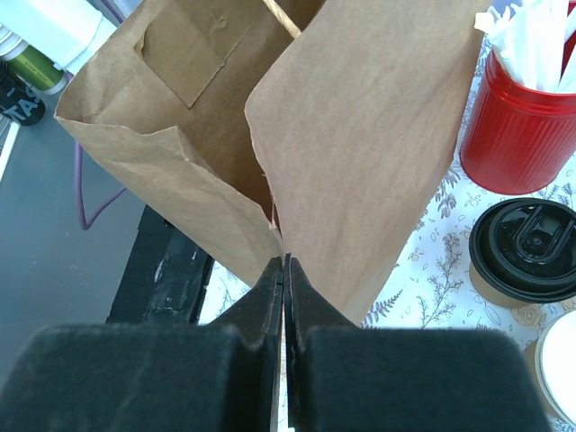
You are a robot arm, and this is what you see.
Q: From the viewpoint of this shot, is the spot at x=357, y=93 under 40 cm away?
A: yes
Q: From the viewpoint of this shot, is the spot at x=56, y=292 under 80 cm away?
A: yes
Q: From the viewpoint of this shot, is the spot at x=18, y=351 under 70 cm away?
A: yes
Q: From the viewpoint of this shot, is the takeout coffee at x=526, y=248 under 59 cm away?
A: yes
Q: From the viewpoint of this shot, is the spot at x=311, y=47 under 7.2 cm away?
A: no
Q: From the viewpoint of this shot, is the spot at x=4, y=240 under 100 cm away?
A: yes
